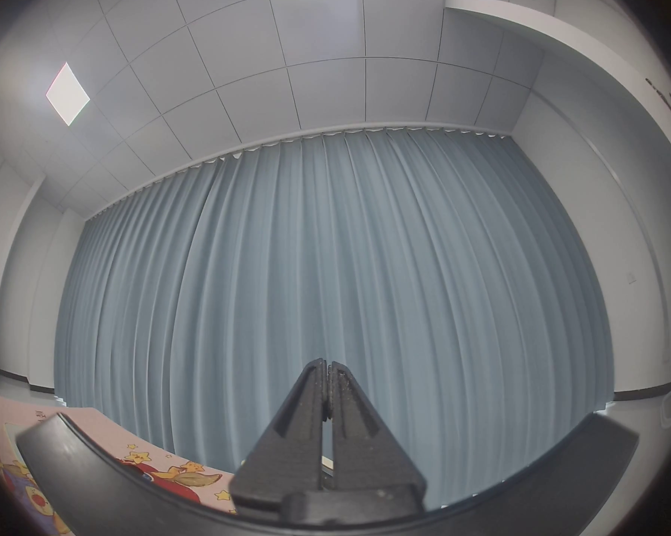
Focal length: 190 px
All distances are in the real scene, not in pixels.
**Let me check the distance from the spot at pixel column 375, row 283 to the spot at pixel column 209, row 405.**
Roughly 114.5 cm.

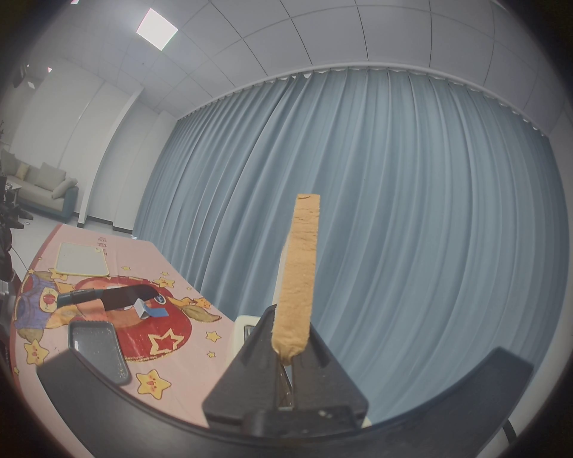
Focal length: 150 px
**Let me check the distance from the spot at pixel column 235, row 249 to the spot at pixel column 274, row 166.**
Roughly 69.8 cm.

